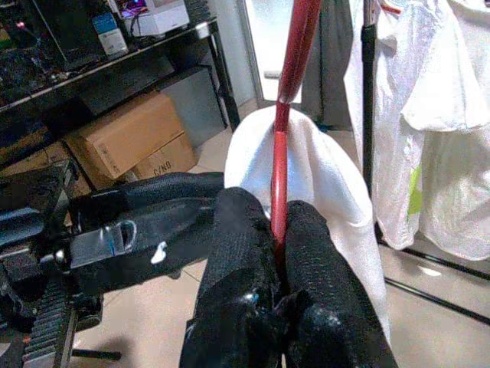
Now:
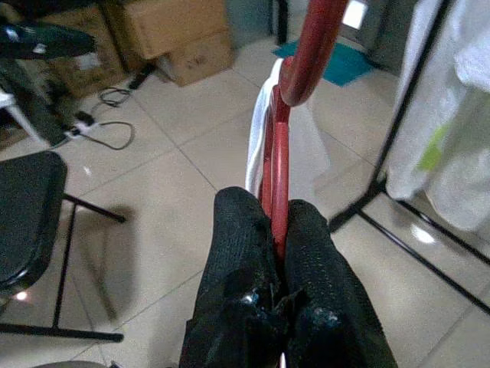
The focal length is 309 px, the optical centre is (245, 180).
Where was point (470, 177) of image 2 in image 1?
[459, 209]
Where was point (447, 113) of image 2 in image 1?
[414, 157]
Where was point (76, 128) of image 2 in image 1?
hidden
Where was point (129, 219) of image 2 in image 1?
[125, 353]
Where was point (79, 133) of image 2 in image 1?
hidden
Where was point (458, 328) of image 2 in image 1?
out of view
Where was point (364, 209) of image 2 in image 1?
hidden
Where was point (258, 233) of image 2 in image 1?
on the gripper
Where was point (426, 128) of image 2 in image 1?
[400, 175]
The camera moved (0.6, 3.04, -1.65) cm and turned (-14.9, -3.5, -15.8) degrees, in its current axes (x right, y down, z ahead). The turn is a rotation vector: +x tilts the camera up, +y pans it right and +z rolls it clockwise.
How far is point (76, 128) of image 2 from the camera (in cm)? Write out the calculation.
In image 1: hidden, so can't triangulate
Estimated depth ~ 146.6 cm
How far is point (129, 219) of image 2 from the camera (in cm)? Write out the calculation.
In image 1: (125, 353)
Lens distortion: small
Without the rotation = (125, 353) rotated by (14.9, 3.5, 15.8) degrees = (128, 226)
Parallax in y = 226 - 219 = 7 px, too small to triangulate
Estimated depth ~ 111.2 cm
